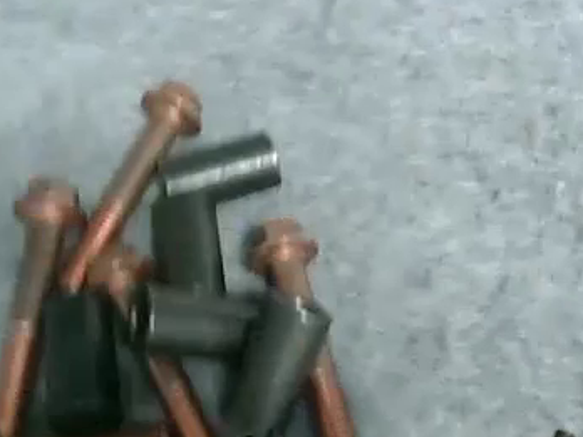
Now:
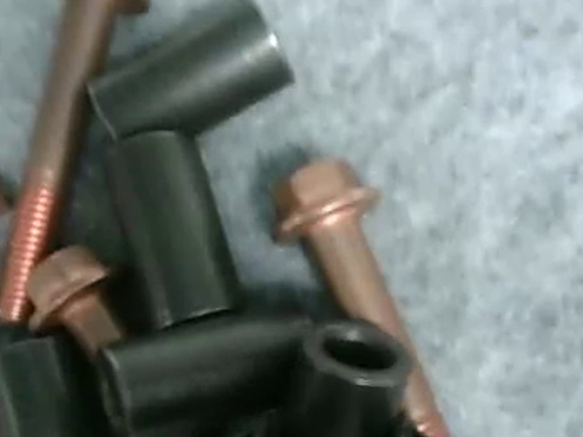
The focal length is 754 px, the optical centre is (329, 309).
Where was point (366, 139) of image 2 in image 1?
[316, 226]
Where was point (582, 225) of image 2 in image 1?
[440, 289]
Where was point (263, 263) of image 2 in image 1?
[242, 281]
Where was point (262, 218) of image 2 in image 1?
[245, 257]
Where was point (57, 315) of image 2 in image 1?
[105, 283]
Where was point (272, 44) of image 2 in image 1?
[273, 159]
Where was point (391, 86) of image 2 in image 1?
[337, 199]
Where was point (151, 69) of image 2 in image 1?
[199, 156]
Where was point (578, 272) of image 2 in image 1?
[435, 315]
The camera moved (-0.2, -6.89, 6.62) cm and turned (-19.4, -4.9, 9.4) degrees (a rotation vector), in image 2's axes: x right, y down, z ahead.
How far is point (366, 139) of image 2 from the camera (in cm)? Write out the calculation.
Match in image 1: (316, 226)
Lens distortion: small
Without the rotation = (316, 226) rotated by (19.4, 4.9, -9.4) degrees = (346, -55)
Shift in y = -55 - 139 = -194 px
Pixels from centre = -55 - 309 = -364 px
Depth = (focal length * move down - pixels from centre * move ahead) / shift = (754 * (-6.89) - (-364) * 6.62) / (-194) = (-5195.06 - (-2409.68)) / (-194) = -2785.38 / (-194) = 14.4 cm
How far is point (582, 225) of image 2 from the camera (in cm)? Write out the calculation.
Match in image 1: (440, 289)
Lens distortion: small
Without the rotation = (440, 289) rotated by (19.4, 4.9, -9.4) degrees = (491, -7)
Shift in y = -7 - 225 = -232 px
Pixels from centre = -7 - 309 = -316 px
Depth = (focal length * move down - pixels from centre * move ahead) / shift = (754 * (-6.89) - (-316) * 6.62) / (-232) = (-5195.06 - (-2091.92)) / (-232) = -3103.14 / (-232) = 13.4 cm
